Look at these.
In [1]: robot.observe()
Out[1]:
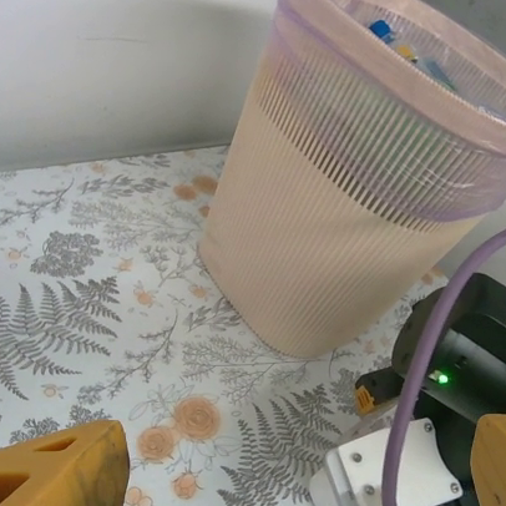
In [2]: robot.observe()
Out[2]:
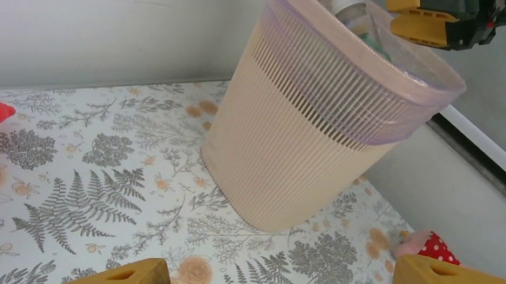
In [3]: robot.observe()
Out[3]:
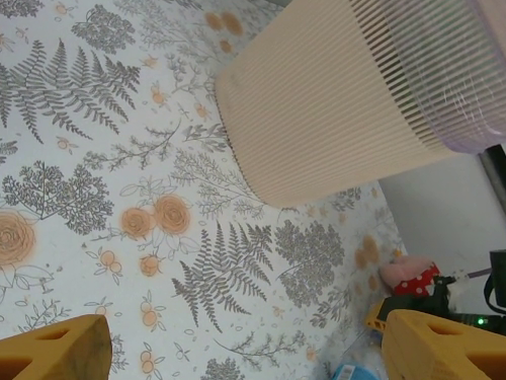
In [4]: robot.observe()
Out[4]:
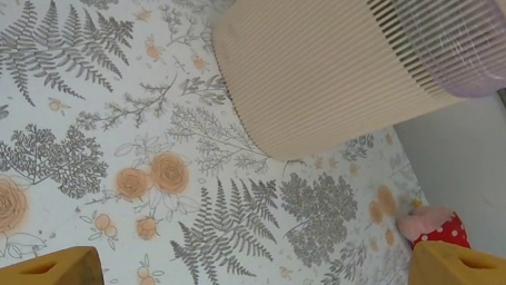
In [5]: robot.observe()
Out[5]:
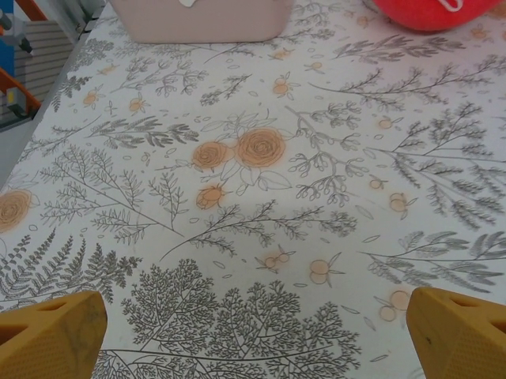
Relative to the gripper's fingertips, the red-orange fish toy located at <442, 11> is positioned 5.7 inches to the right, 3.7 inches up and 8.1 inches forward.
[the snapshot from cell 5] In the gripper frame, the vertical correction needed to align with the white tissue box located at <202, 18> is 3.7 inches up.
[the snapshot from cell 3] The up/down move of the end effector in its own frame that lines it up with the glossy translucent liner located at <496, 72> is 0.9 inches up.
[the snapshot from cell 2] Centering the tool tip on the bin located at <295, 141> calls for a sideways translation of 0.8 inches to the right.
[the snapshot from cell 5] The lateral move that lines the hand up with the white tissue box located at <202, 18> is 2.0 inches to the left.
